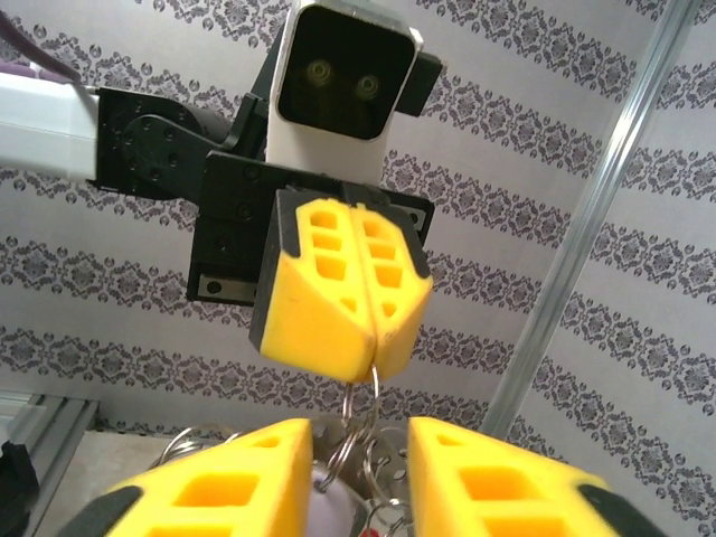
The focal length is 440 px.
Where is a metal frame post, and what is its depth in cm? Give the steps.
Pixel: (593, 214)
Edges: (576, 210), (603, 221)
Size in pixels = sqrt((603 - 576)**2 + (221 - 210)**2) = 29 px
Real size ~ 5.1 cm
Depth = focal length * real size / size in pixels = 440 * 5.1 / 29 = 77.4 cm
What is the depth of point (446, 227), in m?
0.750
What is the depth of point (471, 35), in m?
0.658
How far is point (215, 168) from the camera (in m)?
0.161
